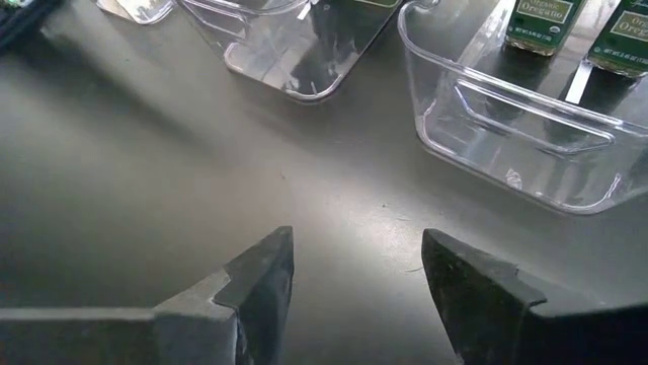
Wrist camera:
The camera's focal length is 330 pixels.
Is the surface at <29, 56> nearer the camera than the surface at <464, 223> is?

no

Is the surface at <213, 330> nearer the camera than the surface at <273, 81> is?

yes

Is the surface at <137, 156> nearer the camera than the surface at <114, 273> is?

no

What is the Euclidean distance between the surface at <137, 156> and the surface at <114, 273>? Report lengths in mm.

119 millimetres

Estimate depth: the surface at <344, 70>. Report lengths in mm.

320 millimetres

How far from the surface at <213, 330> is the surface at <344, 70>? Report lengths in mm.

303 millimetres

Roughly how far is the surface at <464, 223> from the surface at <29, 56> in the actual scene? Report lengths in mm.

607 millimetres

